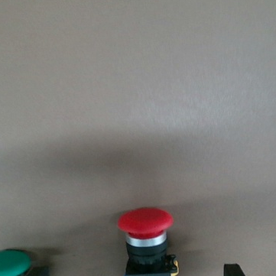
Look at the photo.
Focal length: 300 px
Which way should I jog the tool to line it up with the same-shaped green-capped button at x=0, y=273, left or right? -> Left.
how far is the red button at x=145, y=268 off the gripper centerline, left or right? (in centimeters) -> Right: 0.4 centimeters.
